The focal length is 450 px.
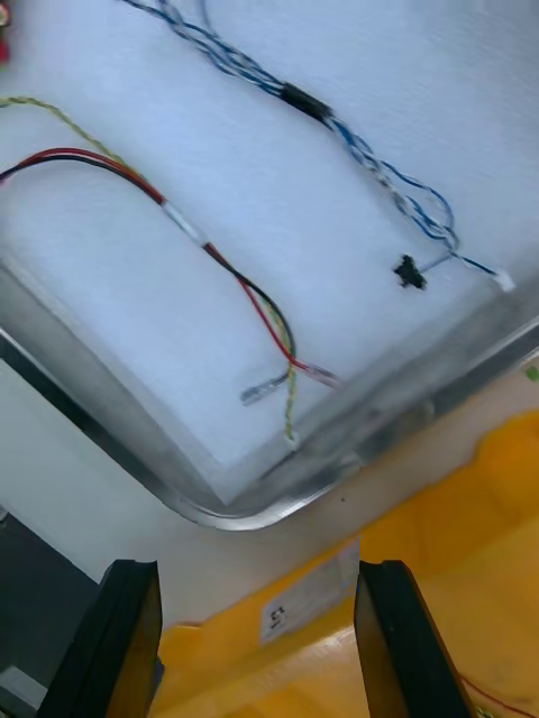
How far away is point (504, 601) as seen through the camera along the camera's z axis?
244 millimetres

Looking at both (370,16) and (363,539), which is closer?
(370,16)

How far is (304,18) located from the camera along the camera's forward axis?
0.154 meters

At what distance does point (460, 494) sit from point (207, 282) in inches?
5.99

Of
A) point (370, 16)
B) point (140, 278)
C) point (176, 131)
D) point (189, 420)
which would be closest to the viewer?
point (370, 16)

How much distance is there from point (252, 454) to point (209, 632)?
0.136 metres

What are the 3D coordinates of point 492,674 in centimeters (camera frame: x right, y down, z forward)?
(14.1, 19.3, 26.7)

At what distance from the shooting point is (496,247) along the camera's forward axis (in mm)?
172

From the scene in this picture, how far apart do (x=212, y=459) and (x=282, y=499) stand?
1.66 inches

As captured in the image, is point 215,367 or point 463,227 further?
point 215,367

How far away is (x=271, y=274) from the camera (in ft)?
0.618

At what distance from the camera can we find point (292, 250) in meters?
0.183

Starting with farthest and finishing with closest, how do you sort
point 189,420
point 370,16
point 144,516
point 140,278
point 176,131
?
point 144,516 > point 189,420 > point 140,278 > point 176,131 > point 370,16

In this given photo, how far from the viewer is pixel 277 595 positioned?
9.88 inches

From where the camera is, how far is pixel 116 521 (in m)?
0.267

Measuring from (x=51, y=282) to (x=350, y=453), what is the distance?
6.12 inches

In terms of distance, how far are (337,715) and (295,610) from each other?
0.144 meters

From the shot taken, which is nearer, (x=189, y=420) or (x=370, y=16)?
(x=370, y=16)

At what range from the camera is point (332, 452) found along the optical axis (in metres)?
0.192

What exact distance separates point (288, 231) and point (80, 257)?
9.3 cm

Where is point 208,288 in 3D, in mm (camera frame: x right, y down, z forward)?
(-23, -31, 194)

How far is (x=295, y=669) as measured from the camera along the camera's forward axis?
0.193 metres

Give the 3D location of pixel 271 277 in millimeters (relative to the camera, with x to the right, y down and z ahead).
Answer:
(5, -34, 189)
